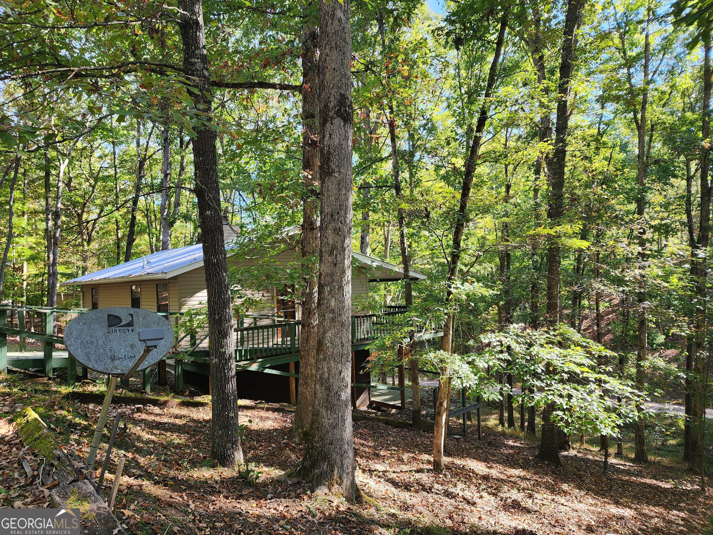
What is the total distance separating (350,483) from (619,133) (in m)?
26.4

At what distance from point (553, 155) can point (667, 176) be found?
7.07 meters

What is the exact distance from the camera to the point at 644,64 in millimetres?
15141

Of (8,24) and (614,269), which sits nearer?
(8,24)

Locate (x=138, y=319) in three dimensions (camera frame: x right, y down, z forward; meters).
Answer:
(-2.06, 0.49, 3.59)

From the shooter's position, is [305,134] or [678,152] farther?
[678,152]

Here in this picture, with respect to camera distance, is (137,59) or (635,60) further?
(635,60)

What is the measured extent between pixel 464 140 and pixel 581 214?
469 cm

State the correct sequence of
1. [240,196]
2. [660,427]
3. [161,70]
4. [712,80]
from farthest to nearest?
[660,427] → [712,80] → [240,196] → [161,70]

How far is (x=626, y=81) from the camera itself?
11438 millimetres

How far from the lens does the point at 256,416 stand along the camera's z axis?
32.0 ft

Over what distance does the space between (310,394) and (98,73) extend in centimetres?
635

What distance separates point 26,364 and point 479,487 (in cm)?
1085

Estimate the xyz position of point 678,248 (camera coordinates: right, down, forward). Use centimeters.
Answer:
(909, -54, 1074)

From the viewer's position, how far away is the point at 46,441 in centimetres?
403

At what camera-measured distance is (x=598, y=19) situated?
13.2 metres

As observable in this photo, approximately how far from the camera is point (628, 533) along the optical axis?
23.7 ft

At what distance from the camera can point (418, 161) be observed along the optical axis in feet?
36.3

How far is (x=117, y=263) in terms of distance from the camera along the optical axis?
29.4 metres

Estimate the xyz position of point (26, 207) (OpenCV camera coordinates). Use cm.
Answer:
(-1874, -339, 2156)

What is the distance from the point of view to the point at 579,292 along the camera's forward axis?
14016mm

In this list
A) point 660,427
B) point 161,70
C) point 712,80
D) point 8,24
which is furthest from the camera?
point 660,427

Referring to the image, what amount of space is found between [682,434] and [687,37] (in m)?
18.0
